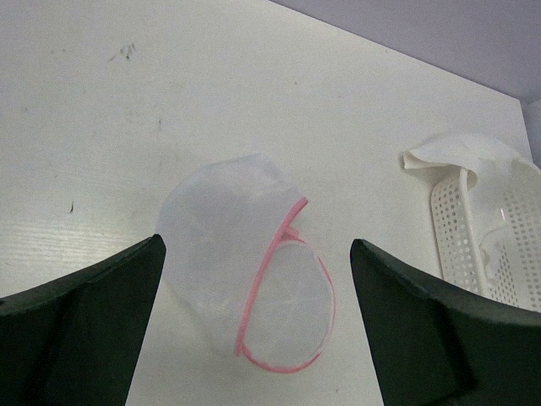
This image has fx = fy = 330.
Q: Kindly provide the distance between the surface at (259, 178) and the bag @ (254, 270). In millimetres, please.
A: 125
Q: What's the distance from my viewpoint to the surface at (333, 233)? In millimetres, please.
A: 482
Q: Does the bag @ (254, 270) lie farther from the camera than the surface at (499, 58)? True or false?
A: False.
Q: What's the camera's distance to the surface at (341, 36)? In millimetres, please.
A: 590
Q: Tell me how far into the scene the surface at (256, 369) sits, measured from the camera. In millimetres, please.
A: 391
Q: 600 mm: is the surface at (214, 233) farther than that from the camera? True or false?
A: False.
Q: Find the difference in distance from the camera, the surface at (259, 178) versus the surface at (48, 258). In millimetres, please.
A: 120
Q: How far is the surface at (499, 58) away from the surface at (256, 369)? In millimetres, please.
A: 734
